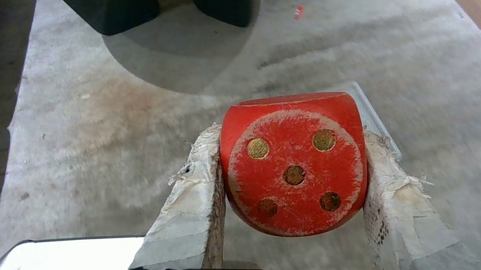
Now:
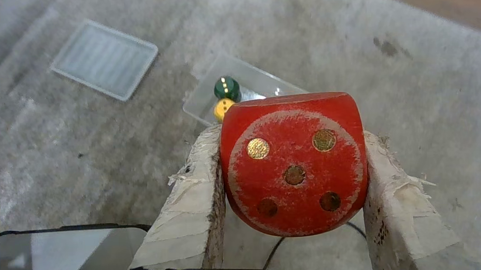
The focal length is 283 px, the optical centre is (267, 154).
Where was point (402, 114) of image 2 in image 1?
out of view
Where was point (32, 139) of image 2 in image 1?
[149, 140]
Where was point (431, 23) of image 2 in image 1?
out of view
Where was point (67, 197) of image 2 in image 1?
[162, 204]
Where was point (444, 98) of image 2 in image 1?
out of view
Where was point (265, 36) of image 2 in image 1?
[392, 116]
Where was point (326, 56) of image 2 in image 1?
[451, 156]
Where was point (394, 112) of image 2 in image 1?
out of view
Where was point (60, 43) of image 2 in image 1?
[201, 63]
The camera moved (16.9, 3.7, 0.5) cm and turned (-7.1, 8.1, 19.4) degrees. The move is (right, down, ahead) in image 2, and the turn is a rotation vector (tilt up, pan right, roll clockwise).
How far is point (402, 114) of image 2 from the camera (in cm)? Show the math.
Match in image 1: out of view, so can't triangulate
Estimated depth ~ 69.4 cm
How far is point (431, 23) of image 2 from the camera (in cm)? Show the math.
Match in image 1: out of view, so can't triangulate
Estimated depth ~ 75.4 cm
